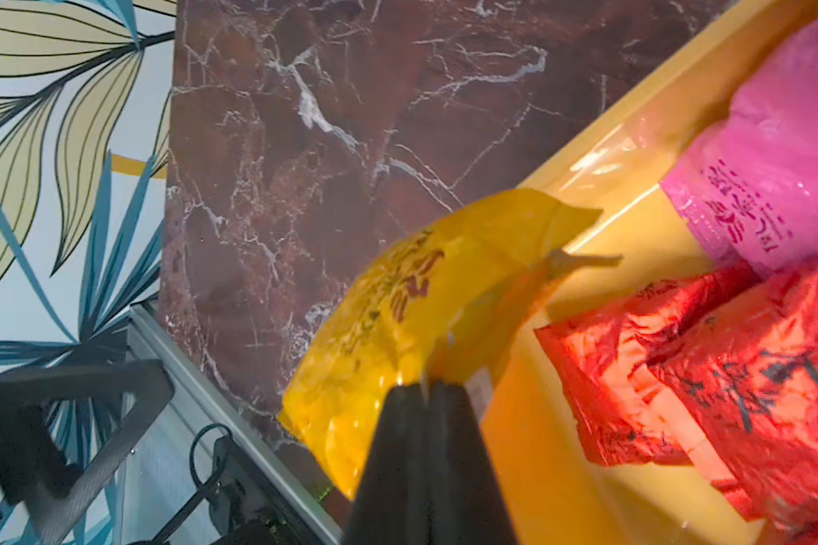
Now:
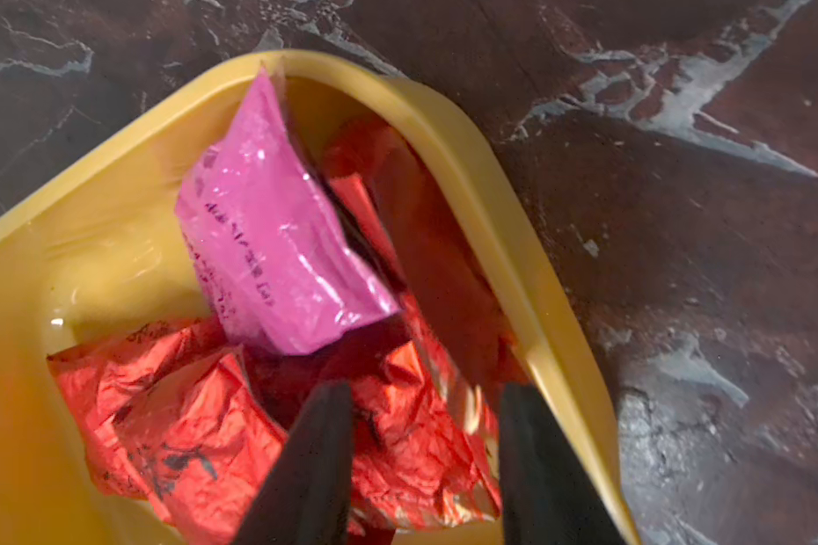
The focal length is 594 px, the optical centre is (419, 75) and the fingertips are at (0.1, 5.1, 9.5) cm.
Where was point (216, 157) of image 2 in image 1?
out of view
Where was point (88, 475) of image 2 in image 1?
[584, 452]
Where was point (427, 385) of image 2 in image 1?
out of view
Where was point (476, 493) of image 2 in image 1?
out of view
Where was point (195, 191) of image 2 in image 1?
[795, 73]
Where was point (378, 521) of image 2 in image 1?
out of view
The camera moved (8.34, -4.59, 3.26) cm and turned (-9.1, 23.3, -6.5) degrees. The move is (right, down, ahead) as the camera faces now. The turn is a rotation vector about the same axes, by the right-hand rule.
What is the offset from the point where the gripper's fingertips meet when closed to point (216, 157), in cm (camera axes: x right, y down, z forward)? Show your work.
Same point in image 1: out of view, so can't triangulate
Depth by eye ~ 13.8 cm
Right of the camera = (x - centre x) * depth / focal length = (216 - 419) * 13.8 / 594 = -4.7 cm
Down from the camera = (y - centre y) * depth / focal length = (157 - 75) * 13.8 / 594 = 1.9 cm
Offset = (right, down, depth) - fingertips = (-4.7, 1.9, 13.8) - (0.1, 5.1, 9.5) = (-4.8, -3.2, 4.3) cm
If I closed now, would that point be between the fingertips? no
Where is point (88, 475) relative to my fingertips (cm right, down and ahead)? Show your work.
Same point in image 1: (584, 452)
Lens distortion: small
Without the rotation = (584, 452) rotated by (9.1, -23.3, 6.5) degrees = (300, 328)
Shift in x = 300 - 88 = 212 px
Pixels from centre = 300 - 419 = -119 px
Depth = (focal length * move right - pixels from centre * move ahead) / shift = (594 * 8.34 - (-119) * 3.26) / 212 = (4953.96 - (-387.94)) / 212 = 5341.9 / 212 = 25.2 cm
Right of the camera ~ -14.1 cm
Down from the camera ~ 15.9 cm
Offset = (right, down, depth) - fingertips = (-14.1, 15.9, 25.2) - (0.1, 5.1, 9.5) = (-14.2, 10.8, 15.7) cm
If I closed now, would that point be between the fingertips? no
